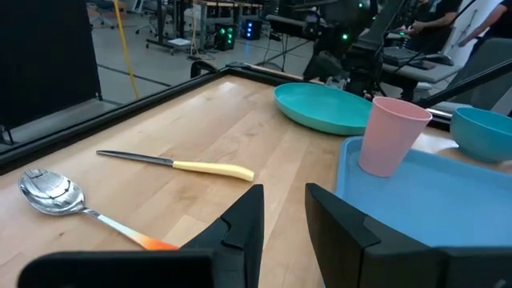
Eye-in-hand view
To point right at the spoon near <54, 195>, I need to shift 213 mm left and 77 mm down.
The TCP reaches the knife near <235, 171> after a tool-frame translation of 41 mm left, 94 mm down and 217 mm forward.
